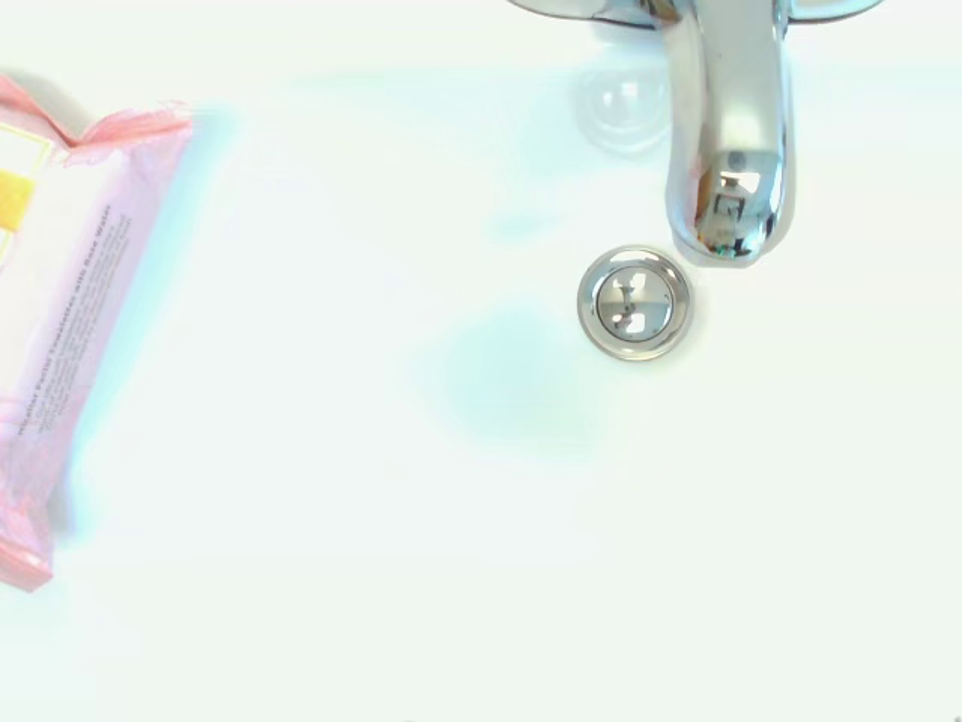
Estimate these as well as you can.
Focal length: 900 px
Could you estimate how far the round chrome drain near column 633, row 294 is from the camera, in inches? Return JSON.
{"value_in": 18.8}
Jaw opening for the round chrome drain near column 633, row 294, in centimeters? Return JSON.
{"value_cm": 5.8}
